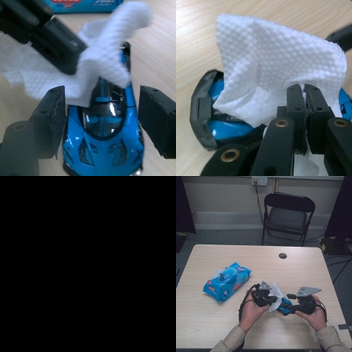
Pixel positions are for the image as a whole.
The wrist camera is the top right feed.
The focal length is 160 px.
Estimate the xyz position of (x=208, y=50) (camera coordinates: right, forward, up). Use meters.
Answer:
(-0.064, 0.198, 0.044)

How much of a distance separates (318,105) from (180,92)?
14.5 centimetres

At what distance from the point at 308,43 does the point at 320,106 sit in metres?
0.035

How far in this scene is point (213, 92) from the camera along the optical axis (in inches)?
5.44

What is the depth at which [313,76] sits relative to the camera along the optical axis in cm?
8.8

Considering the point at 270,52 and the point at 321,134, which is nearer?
the point at 321,134

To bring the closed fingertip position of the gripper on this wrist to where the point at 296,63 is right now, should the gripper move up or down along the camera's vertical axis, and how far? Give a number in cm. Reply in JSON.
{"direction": "up", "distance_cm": 2.0}

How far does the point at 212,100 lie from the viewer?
0.134 meters

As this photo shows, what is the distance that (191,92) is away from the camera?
0.168 meters

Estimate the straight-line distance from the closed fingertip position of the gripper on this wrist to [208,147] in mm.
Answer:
70

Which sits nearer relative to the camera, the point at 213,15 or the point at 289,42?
the point at 289,42

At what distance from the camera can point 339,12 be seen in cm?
28.2

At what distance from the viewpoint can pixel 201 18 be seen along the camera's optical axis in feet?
0.747

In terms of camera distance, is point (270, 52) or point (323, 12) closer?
point (270, 52)

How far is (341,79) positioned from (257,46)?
51 mm

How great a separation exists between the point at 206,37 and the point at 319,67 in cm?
16.8

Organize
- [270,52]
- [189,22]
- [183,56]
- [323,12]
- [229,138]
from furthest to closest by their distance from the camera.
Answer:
[323,12]
[189,22]
[183,56]
[229,138]
[270,52]

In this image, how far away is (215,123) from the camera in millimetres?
126

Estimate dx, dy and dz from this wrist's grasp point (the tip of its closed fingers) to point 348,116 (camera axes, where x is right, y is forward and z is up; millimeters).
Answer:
(59, 40, -23)

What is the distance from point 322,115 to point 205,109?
0.309 ft

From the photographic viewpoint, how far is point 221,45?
0.092m

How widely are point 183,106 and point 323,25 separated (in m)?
0.232

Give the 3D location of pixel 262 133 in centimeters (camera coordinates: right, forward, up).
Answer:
(0.0, 11.8, -3.3)

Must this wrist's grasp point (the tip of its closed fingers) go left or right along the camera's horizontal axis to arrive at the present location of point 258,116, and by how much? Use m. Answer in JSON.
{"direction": "left", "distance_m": 0.029}

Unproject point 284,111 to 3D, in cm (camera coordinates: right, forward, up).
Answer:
(0.9, 7.1, -1.1)

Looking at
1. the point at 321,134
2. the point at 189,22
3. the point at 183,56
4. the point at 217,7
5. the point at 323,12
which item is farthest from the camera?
the point at 323,12

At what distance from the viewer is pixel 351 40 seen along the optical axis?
0.121 meters
